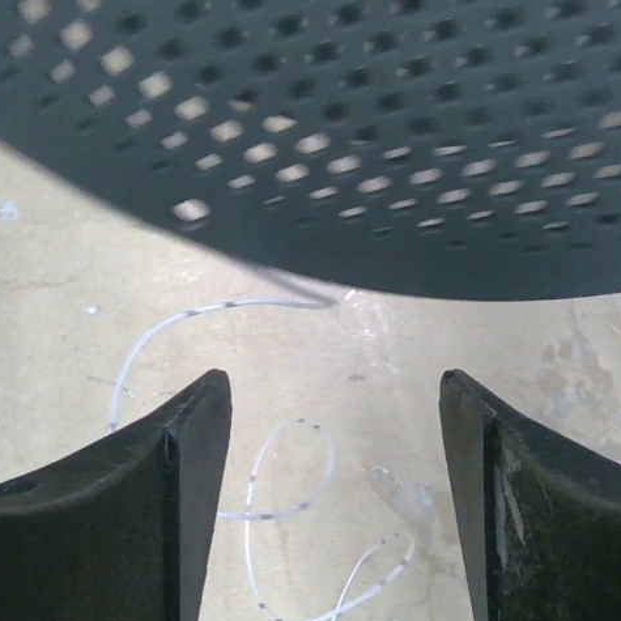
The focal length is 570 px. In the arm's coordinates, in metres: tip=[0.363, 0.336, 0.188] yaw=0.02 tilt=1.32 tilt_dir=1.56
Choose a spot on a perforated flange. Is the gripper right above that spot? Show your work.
Perforated flange: at (451, 149)
Where the gripper would land: (294, 480)
Offset right in the picture ~ 0.000 m
Offset up in the picture ~ -0.008 m (measured parallel to the ground, though from here the point appears above the landing spot)
Picture right, in the arm's axes = (cos(yaw), sin(yaw)) = (cos(0.02), sin(0.02)) = (1.000, 0.020)
Picture up, in the arm's axes = (-sin(yaw), cos(yaw)) = (-0.020, 1.000)
Move = offset right * picture right + offset up * picture up = 0.000 * (1.000, 0.020) + (-0.008) * (-0.020, 1.000) = (0.000, -0.008) m
Target = tip + move = (0.363, 0.336) + (0.000, -0.008) = (0.363, 0.328) m
Distance to move = sqrt(0.000**2 + (-0.008)**2) = 0.008 m
Lined up (within 0.02 m)? 0.008 < 0.02, so yes
